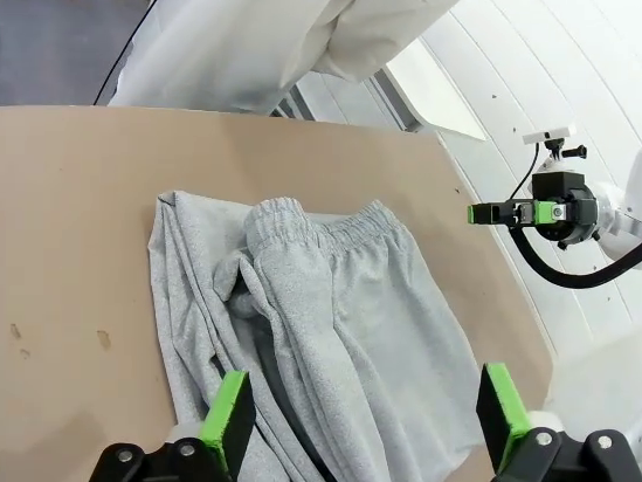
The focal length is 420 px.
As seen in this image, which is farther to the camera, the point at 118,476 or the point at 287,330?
the point at 287,330

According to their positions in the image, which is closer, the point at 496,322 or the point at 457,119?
the point at 496,322

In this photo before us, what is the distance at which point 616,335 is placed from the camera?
4.926ft

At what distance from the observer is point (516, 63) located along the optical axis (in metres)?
1.568

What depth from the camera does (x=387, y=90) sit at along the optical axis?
991 mm

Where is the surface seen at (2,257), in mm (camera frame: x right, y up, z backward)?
(-195, -11, -208)

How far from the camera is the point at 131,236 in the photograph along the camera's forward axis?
284 millimetres

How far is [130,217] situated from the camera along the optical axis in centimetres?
29.1

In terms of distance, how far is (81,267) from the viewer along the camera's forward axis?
0.246 m

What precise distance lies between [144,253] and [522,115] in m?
1.729

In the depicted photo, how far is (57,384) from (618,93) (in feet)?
6.293

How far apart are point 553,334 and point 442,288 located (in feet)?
4.778

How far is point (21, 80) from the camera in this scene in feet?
3.710

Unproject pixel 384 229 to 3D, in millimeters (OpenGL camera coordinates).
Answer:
(62, 11, -414)

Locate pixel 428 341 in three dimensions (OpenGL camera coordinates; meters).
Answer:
(0.109, -0.101, -0.411)

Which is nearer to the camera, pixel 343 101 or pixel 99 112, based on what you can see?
pixel 99 112

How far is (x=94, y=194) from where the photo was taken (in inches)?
10.85

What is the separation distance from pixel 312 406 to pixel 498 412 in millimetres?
167

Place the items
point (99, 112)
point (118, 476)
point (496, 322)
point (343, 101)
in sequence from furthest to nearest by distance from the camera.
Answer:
point (343, 101), point (496, 322), point (99, 112), point (118, 476)

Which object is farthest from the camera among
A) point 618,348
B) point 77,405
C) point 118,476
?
point 618,348

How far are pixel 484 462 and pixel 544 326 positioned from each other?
4.916 feet

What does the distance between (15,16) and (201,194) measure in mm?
1625

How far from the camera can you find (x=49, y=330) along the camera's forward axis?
213 millimetres
